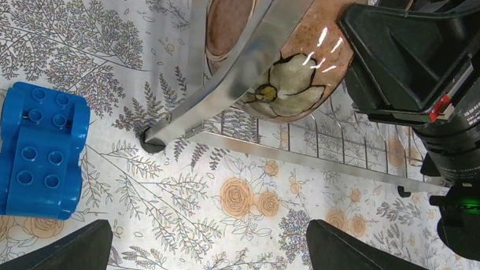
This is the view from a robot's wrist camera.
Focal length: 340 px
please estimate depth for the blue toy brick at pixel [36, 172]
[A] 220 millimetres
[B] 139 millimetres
[A]
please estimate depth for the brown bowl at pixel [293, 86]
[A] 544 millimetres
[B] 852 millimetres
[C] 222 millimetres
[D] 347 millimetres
[C]
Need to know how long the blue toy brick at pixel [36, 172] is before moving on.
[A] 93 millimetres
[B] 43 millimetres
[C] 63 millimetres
[A]
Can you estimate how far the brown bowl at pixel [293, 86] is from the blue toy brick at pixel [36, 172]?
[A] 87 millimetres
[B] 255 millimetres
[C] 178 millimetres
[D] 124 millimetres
[C]
